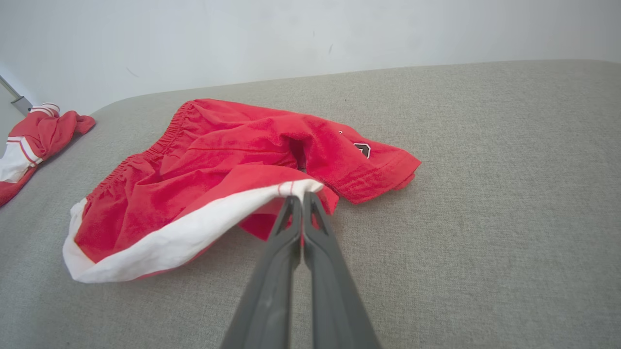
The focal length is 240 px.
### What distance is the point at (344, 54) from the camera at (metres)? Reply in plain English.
Seen from the camera, the point at (344, 54) lies at a depth of 0.504 metres.

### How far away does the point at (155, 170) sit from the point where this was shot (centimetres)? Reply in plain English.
From the lens, the point at (155, 170) is about 23.5 centimetres away.

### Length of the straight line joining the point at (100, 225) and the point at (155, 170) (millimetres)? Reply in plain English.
In the real scene, the point at (100, 225) and the point at (155, 170) are separated by 68 millimetres, point to point.

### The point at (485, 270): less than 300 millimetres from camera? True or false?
True.

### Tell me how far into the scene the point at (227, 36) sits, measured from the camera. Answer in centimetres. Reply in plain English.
The distance from the camera to the point at (227, 36) is 52.5 centimetres.

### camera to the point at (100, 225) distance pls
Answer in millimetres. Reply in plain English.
Seen from the camera, the point at (100, 225) lies at a depth of 201 millimetres.

